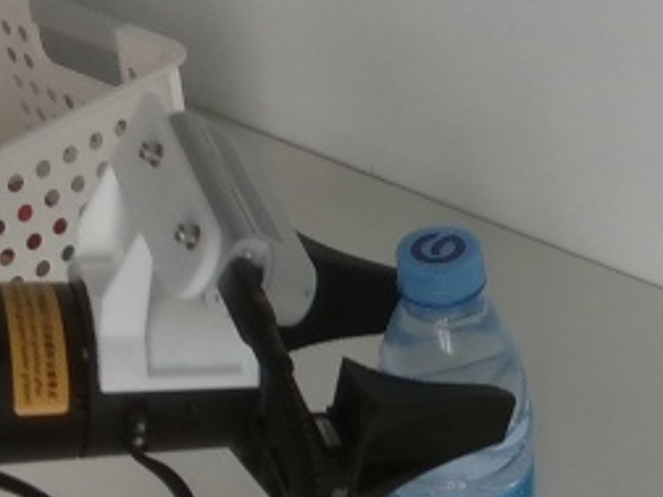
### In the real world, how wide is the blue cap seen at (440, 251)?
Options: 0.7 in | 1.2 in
1.2 in

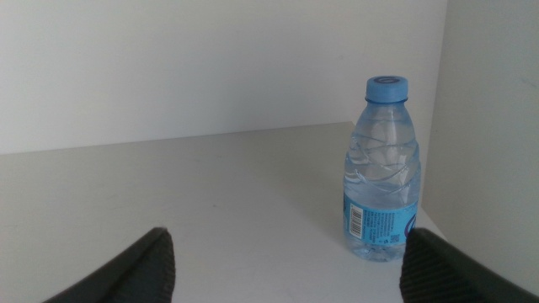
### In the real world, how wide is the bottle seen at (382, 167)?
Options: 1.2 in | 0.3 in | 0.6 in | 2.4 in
2.4 in

